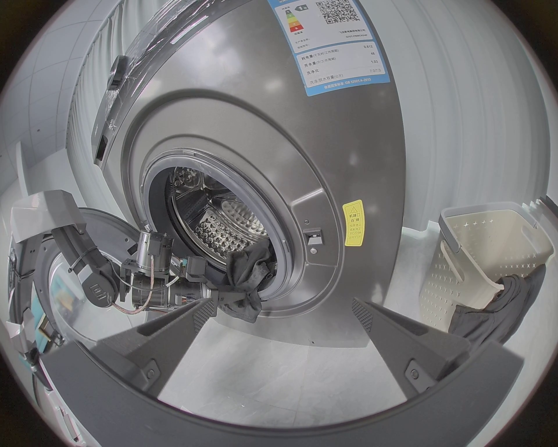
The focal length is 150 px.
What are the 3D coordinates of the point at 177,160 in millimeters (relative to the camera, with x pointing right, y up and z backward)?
(-132, 81, -164)

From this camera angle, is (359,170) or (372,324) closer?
(372,324)

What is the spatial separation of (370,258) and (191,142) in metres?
0.258

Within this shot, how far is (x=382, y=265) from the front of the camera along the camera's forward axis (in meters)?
0.163

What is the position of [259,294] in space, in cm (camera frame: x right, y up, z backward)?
(-4.1, -14.8, -29.0)

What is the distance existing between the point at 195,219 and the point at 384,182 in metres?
0.581

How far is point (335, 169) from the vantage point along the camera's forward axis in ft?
0.402

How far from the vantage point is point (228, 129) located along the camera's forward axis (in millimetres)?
131

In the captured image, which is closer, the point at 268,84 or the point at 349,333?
the point at 268,84

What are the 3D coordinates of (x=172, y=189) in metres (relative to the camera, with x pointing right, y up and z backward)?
(-0.233, 0.073, -0.281)

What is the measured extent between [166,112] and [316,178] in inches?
7.75

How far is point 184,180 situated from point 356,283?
58.6 cm

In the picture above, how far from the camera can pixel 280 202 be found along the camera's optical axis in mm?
167

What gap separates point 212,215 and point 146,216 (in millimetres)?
326

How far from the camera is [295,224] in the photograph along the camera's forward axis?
0.574 ft

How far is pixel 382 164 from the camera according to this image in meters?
0.108

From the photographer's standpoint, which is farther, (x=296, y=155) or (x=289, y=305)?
(x=289, y=305)

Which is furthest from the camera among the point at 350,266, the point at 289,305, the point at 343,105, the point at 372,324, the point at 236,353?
the point at 236,353

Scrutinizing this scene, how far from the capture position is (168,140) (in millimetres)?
156

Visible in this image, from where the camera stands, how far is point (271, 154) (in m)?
0.135

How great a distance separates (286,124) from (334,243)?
5.25 inches

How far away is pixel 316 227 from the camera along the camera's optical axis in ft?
0.546

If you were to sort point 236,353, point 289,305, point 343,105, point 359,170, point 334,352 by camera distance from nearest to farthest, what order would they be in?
point 343,105 → point 359,170 → point 289,305 → point 334,352 → point 236,353
